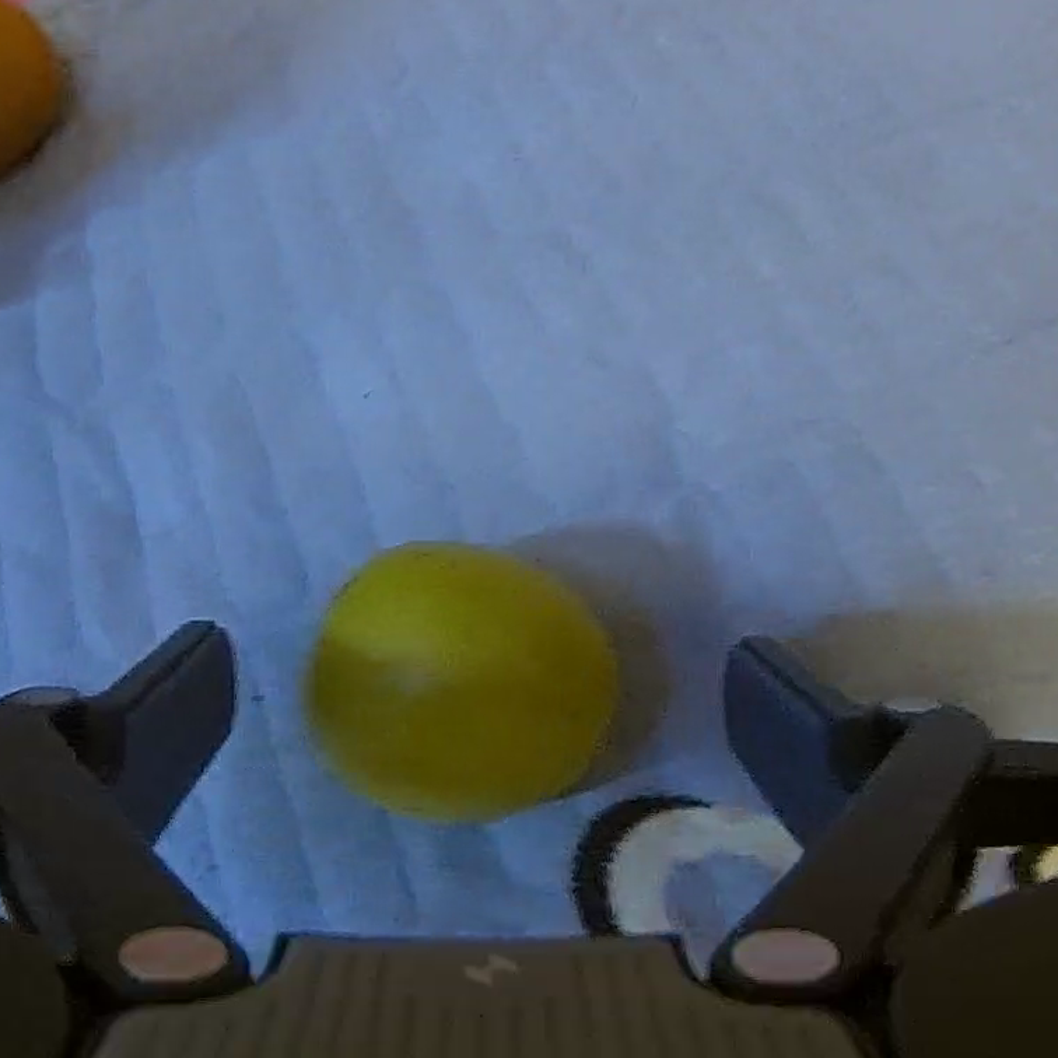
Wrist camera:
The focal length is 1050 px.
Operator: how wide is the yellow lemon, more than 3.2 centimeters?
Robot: Yes
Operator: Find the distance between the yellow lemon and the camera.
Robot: 14.8 centimeters
